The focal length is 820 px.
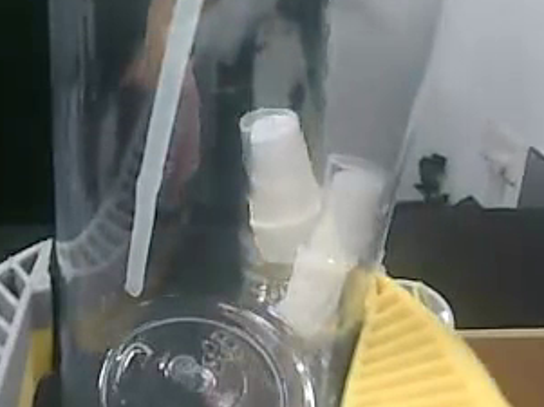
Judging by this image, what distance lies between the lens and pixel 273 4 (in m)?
0.08

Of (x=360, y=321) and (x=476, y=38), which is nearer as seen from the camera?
(x=360, y=321)

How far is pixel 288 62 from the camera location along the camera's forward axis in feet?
0.29

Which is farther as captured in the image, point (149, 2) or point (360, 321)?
point (360, 321)

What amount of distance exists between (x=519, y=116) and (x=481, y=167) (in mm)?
184

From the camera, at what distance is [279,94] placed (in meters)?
0.09

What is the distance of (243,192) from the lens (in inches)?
3.72

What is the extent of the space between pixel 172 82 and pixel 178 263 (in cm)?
2.4

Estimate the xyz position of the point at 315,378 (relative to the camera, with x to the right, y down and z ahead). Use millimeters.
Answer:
(5, 22, 110)

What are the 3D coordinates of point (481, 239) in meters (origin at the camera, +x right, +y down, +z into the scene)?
(0.124, 0.020, 0.521)

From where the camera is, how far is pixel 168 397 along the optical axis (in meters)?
0.11

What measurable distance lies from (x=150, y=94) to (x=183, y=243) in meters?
0.02

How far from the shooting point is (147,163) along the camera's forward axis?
9.2cm

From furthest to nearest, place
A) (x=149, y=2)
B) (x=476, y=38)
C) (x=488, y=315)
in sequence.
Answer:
(x=476, y=38), (x=488, y=315), (x=149, y=2)

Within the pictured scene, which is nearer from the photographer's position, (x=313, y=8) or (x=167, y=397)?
(x=313, y=8)

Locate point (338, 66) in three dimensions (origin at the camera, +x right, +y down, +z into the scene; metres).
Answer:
(0.007, -0.015, 0.090)

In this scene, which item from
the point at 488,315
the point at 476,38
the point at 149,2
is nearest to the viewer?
the point at 149,2

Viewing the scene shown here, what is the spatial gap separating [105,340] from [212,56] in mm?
42

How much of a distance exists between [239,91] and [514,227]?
476mm

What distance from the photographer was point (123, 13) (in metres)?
0.09

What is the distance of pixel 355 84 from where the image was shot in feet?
0.30

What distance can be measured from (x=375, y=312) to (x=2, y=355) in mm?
48

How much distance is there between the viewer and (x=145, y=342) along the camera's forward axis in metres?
0.11
